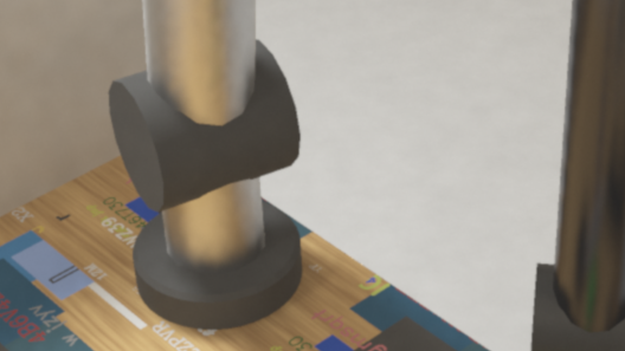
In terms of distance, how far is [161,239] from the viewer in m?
1.150

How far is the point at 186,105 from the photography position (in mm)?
1017

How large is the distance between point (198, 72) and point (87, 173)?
32.0 centimetres

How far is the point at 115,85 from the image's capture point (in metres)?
1.055

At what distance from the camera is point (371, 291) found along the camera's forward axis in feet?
3.751

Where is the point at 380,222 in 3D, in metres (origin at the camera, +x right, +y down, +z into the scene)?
(0.123, 0.086, 2.707)

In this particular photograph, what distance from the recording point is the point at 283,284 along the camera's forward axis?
111.8 centimetres

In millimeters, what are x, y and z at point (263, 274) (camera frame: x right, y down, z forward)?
(-37, 74, 1110)

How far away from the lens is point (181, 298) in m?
1.098

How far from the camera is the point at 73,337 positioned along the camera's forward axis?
1.115 meters

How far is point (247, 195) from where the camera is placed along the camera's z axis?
42.79 inches

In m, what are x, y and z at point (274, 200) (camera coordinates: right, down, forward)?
(-0.072, 0.046, 2.775)

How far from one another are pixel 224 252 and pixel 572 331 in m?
0.314

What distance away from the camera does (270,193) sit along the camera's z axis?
2.793m
